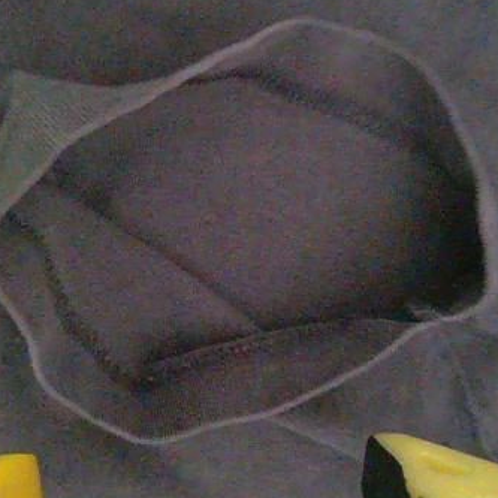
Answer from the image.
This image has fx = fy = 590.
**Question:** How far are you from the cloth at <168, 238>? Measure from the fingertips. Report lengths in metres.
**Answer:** Approximately 0.085 metres.

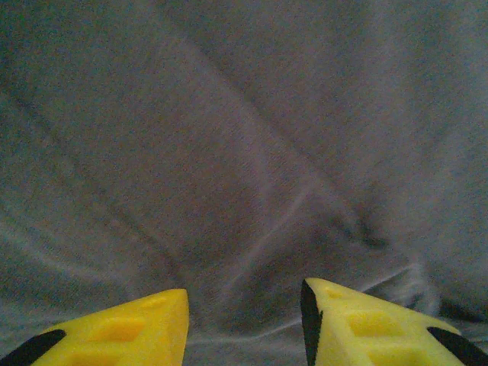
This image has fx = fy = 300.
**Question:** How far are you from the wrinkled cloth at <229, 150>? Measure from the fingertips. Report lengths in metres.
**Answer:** Approximately 0.051 metres.

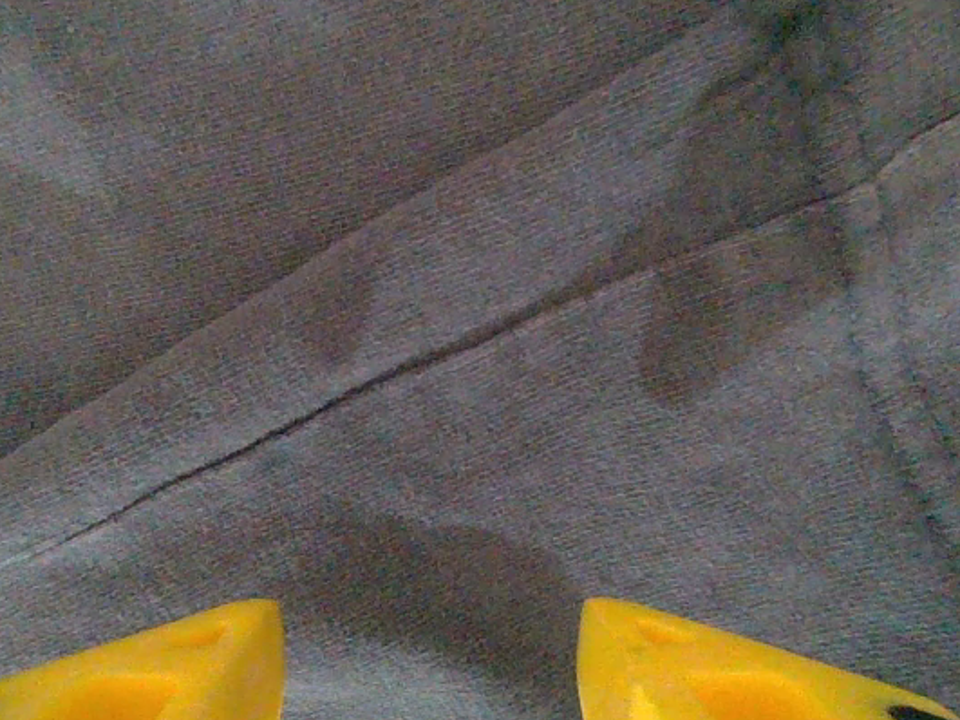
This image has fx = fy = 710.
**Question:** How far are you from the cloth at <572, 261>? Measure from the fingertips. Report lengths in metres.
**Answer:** Approximately 0.056 metres.

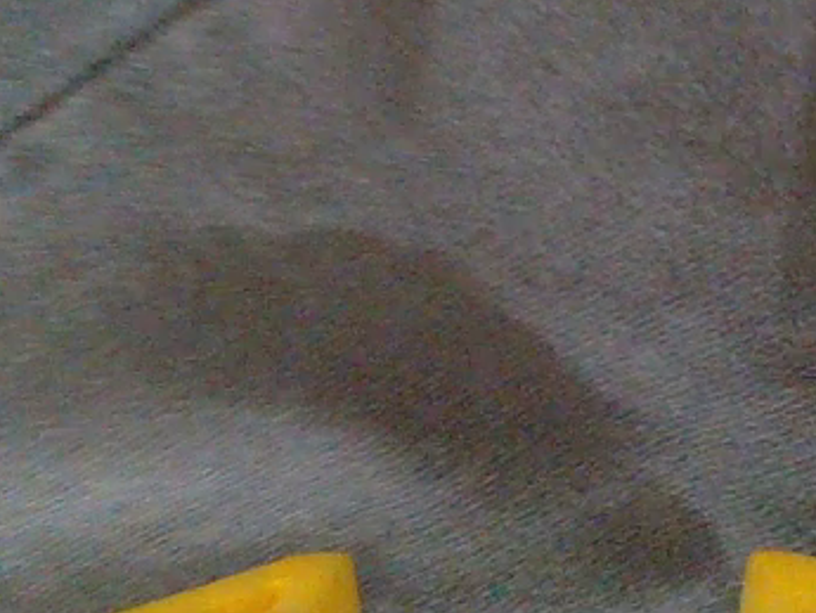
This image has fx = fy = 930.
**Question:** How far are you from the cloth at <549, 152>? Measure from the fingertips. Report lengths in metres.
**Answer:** Approximately 0.047 metres.

